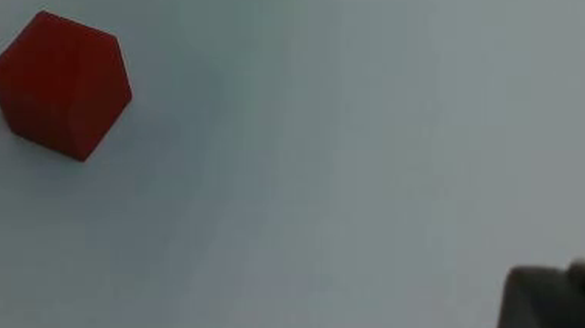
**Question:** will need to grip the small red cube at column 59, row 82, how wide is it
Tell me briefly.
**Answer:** roughly 6.7 centimeters

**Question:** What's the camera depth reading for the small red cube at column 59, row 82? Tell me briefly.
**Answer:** 46.9 centimeters from the camera.

